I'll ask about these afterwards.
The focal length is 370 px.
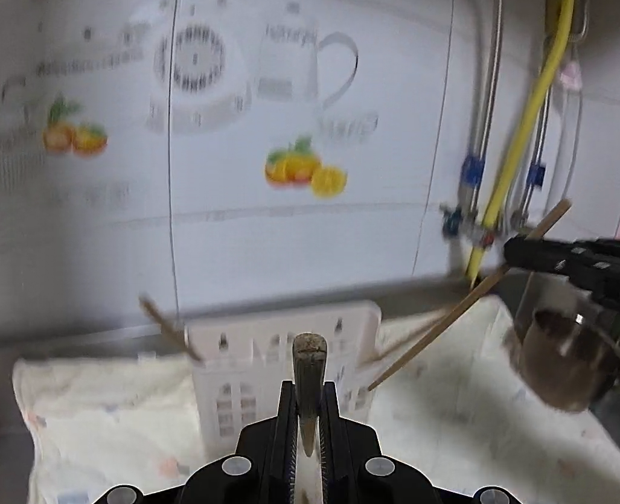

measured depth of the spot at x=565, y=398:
41.5 cm.
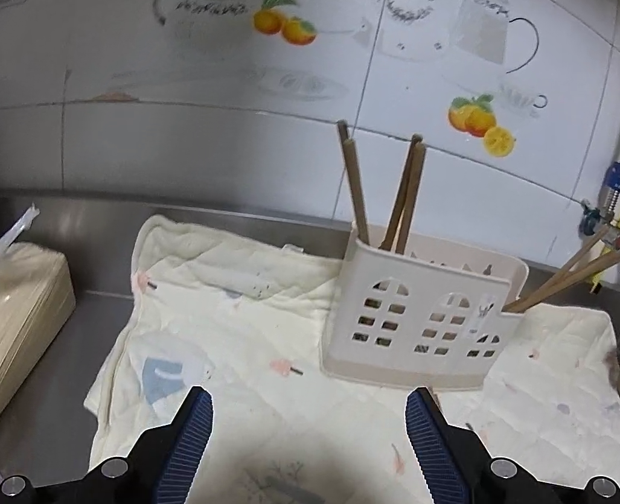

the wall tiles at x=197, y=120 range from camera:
36.3 cm.
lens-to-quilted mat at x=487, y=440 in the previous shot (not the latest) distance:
38.2 cm.
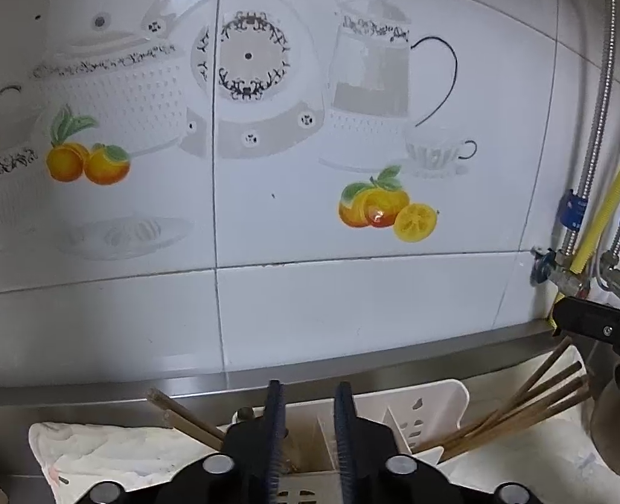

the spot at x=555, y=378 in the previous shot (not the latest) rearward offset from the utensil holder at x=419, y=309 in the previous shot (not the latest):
10.0 cm.
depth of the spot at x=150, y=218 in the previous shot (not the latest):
35.3 cm.
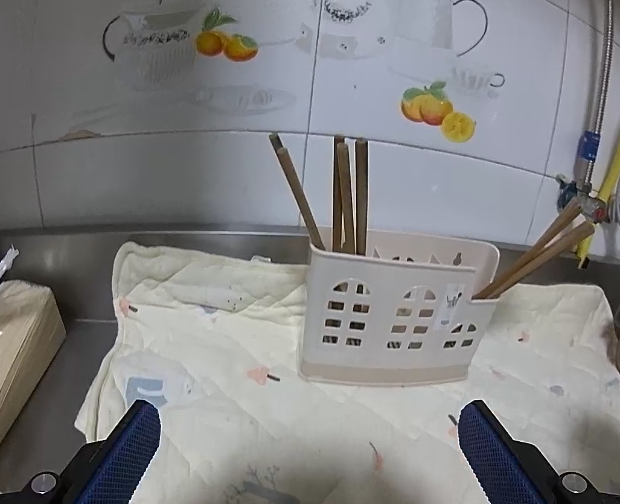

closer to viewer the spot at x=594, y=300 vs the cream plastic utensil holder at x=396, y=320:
The cream plastic utensil holder at x=396, y=320.
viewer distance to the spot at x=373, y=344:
33.7 cm.
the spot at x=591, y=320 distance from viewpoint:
48.6 cm.
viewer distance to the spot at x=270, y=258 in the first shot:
42.6 cm.
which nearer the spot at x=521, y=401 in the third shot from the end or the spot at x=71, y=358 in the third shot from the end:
The spot at x=71, y=358 in the third shot from the end.
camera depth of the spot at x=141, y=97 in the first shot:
30.1 cm.
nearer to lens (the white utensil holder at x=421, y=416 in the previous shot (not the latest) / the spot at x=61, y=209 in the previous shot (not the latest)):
The spot at x=61, y=209 in the previous shot (not the latest).
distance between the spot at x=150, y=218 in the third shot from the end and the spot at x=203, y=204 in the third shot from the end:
6.1 cm.
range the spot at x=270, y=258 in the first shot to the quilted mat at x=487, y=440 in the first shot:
35.2 cm.
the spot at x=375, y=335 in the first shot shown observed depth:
38.3 cm.
